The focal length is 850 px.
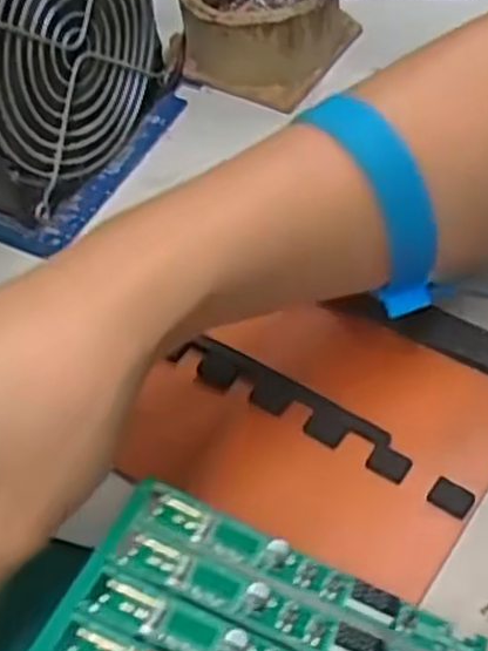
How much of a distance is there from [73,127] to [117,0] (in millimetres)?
61

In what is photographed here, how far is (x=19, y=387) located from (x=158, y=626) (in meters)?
0.076

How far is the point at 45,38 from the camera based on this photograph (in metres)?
0.377

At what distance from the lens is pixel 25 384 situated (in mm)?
234

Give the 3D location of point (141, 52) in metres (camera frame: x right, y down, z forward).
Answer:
(-0.049, -0.133, 0.436)

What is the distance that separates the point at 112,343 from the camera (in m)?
0.240

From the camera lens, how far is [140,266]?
244 millimetres

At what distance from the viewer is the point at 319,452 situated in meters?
0.327

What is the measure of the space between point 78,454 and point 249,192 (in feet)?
0.302

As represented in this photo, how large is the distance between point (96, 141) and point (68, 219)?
4.1 centimetres

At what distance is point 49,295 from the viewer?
0.242 meters

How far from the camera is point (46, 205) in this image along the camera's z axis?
1.350ft

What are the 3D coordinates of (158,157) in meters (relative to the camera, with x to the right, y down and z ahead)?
(-0.041, -0.083, 0.439)

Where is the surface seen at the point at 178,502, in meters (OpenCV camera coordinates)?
(-0.020, 0.056, 0.268)

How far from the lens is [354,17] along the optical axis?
48.2 cm

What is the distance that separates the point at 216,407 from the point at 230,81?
20.0 cm

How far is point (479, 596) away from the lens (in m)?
0.283
